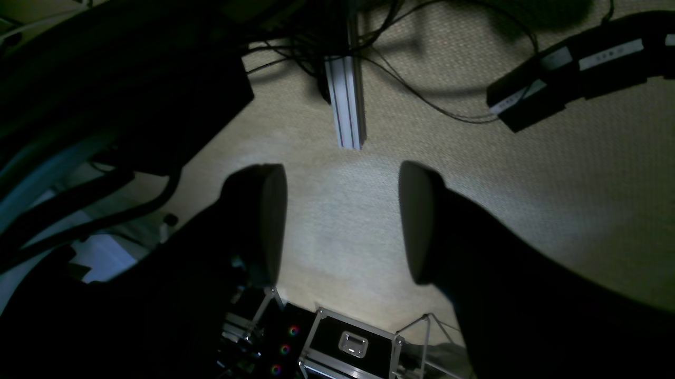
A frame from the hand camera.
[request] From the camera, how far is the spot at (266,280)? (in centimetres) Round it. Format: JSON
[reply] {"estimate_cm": 9}
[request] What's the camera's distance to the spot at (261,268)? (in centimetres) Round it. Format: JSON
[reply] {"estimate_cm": 9}
